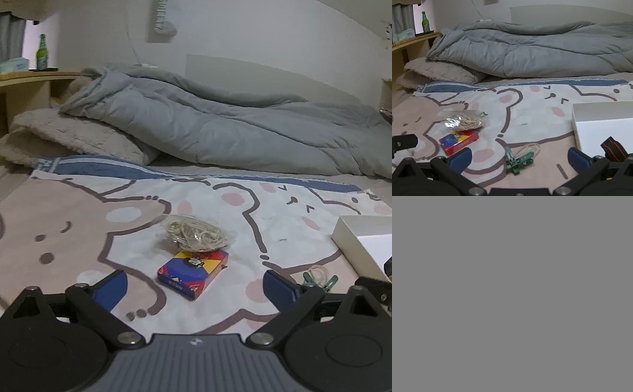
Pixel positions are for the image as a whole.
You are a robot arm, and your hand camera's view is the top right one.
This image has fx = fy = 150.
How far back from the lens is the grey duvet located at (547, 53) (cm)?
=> The depth is 66.6cm.
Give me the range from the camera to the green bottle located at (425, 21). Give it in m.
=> It's 1.031m away.
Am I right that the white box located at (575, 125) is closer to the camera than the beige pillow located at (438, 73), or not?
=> Yes
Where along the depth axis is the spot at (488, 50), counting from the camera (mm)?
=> About 692mm.
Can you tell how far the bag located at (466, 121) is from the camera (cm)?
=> Roughly 34.7cm.
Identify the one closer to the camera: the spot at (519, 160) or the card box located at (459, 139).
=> The spot at (519, 160) is closer.
